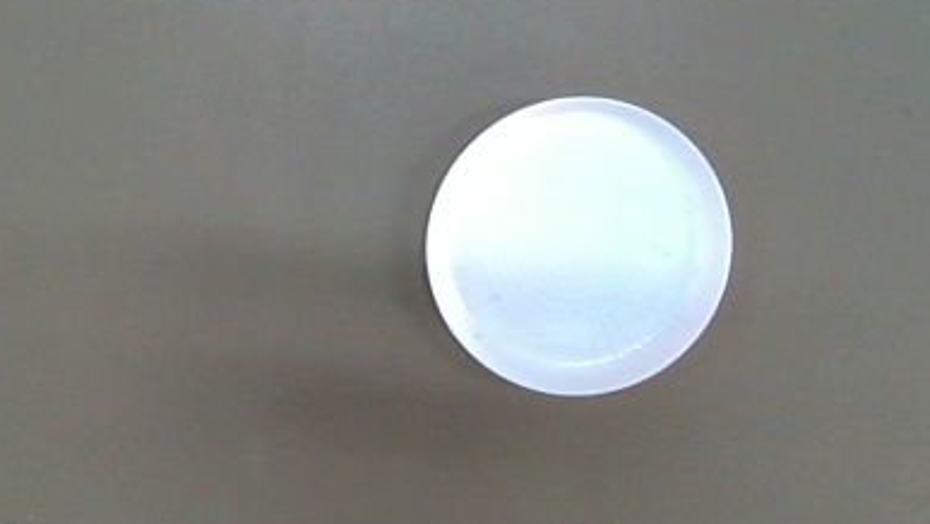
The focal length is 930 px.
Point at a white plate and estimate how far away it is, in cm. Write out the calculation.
Pixel: (580, 224)
Opposite edges: (426, 247), (729, 247)
Size in the image = 729 − 426 = 303 px
Actual size ≈ 18.4 cm
Depth = focal length × actual size / size in the image = 930 × 18.4 / 303 = 56.5 cm
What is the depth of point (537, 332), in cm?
59.1
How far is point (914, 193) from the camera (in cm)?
57.0
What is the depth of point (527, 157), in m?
0.575
